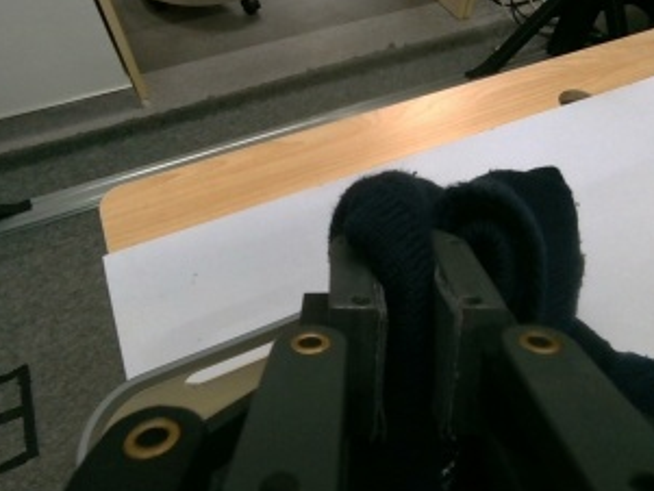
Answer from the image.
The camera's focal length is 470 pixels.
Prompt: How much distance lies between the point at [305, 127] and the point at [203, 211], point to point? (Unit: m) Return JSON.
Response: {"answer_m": 0.983}

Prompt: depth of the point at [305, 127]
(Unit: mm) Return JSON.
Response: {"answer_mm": 1389}

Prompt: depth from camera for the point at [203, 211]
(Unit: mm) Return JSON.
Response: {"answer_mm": 461}

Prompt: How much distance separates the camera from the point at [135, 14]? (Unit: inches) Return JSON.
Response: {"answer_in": 66.4}

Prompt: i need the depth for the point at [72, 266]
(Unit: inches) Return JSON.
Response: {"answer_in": 44.0}

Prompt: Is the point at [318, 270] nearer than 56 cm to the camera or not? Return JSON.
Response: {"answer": true}

